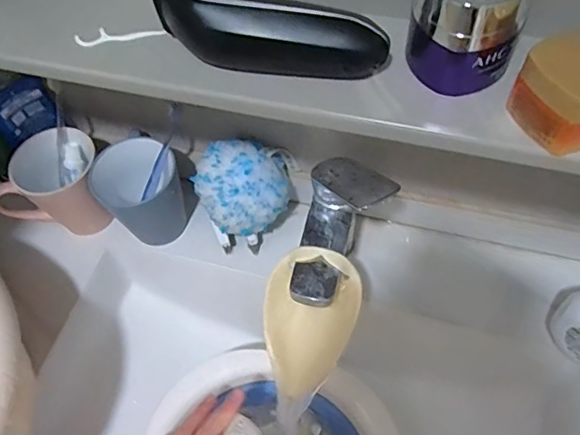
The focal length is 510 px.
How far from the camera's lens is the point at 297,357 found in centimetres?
45.2

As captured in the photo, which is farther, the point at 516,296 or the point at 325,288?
the point at 516,296

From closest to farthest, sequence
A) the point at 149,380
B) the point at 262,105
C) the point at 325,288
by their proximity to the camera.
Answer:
the point at 262,105, the point at 325,288, the point at 149,380

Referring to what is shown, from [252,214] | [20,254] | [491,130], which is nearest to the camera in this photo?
[491,130]

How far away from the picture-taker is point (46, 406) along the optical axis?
24.21 inches

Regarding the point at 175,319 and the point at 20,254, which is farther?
the point at 175,319

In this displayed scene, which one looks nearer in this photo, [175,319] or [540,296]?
[540,296]

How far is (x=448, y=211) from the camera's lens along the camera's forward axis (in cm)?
55.2

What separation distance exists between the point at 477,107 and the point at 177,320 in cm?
50.6

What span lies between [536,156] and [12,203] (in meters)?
0.544

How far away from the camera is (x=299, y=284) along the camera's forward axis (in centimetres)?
44.1

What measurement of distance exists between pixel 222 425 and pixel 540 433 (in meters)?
0.317

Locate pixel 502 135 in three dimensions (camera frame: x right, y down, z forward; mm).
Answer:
(127, -49, 305)

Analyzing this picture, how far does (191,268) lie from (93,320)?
0.452 feet

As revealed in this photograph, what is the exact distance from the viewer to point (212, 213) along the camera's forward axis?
0.535m

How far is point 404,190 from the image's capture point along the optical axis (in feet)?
1.832

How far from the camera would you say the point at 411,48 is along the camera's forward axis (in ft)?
1.086

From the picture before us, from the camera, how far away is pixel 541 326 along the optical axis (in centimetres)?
53.3

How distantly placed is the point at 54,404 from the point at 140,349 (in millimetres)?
116

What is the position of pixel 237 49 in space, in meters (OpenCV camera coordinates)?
(-0.036, -0.116, 0.351)

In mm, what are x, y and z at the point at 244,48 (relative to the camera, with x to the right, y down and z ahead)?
(-32, -117, 353)

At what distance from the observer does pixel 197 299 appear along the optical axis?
699mm

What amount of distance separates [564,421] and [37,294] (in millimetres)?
574
